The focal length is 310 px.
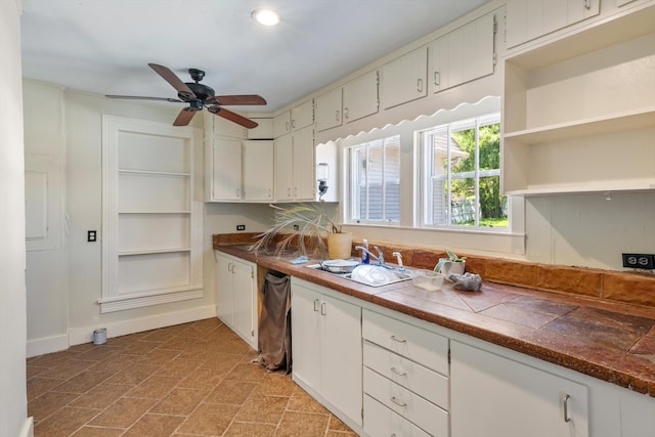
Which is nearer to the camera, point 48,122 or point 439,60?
point 439,60

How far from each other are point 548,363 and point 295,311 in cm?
166

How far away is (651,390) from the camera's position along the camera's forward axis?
32.5 inches

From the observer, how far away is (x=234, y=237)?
4.03 m

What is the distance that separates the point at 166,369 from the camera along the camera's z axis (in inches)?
104

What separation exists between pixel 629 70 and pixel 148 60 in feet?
9.87

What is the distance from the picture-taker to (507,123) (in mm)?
1643

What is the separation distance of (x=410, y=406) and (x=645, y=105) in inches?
68.6

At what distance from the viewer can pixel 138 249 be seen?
11.6 feet

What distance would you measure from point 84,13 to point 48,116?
1.58 meters

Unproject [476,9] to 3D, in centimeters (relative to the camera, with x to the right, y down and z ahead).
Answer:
(86, -120, 181)

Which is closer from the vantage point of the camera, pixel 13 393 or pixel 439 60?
pixel 13 393

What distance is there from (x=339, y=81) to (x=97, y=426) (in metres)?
3.08

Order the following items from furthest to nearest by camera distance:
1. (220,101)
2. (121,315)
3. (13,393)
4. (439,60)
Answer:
(121,315) > (220,101) > (439,60) > (13,393)

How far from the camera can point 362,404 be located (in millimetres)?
1787

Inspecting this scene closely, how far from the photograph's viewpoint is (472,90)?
1.85m

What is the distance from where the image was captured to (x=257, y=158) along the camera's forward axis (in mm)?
3748

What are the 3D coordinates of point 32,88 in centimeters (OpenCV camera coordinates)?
(-267, -117, 284)

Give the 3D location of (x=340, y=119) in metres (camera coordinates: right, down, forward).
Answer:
(0.11, -0.88, 2.79)

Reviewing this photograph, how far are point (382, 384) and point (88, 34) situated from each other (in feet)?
9.32

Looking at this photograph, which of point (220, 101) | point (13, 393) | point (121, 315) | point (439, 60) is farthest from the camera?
point (121, 315)

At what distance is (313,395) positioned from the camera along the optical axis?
7.29 feet

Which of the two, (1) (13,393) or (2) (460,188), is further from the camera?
(2) (460,188)
